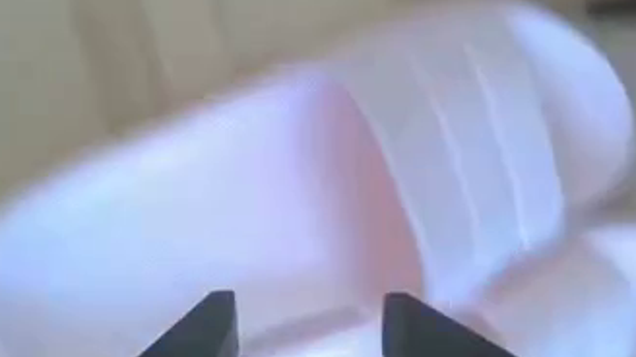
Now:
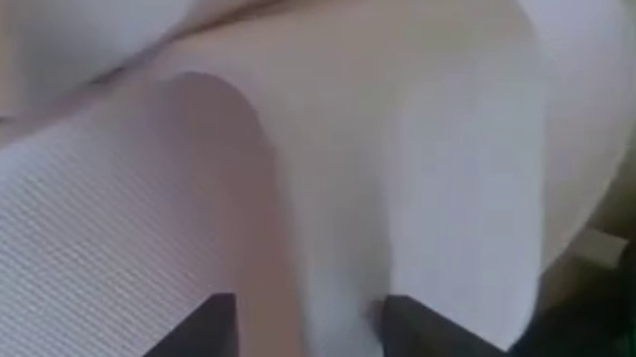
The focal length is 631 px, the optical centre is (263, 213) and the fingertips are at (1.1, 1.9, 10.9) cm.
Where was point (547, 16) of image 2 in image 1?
[634, 264]
